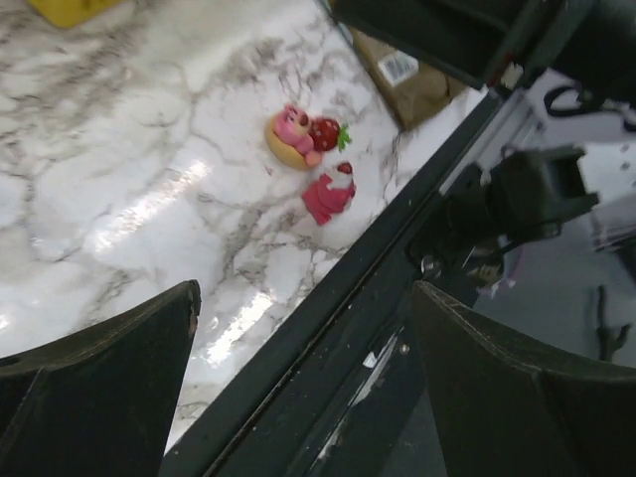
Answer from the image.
**Question:** sideways move needed to align with the small pink cream-topped toy located at [299, 138]?
**Answer:** 0.5 inches left

**Question:** What is the distance between the camera and the small pink cream-topped toy located at [299, 138]?
**Answer:** 13.8 inches

**Question:** how far is the marble away from the gripper tips
**Answer:** 8.3 inches

